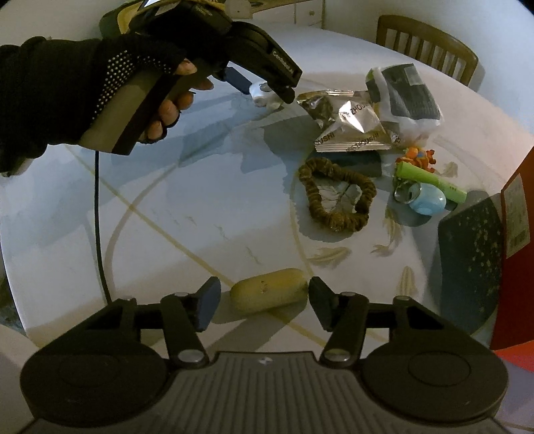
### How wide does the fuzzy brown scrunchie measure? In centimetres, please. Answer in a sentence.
I'd put it at 6.4 cm.

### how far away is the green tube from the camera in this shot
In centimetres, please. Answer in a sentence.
Its depth is about 20.2 cm.

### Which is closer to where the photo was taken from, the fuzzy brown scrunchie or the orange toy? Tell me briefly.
The fuzzy brown scrunchie, by the look of it.

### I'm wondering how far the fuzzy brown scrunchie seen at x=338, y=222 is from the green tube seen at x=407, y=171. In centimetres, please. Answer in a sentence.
I'd say 9.1 cm.

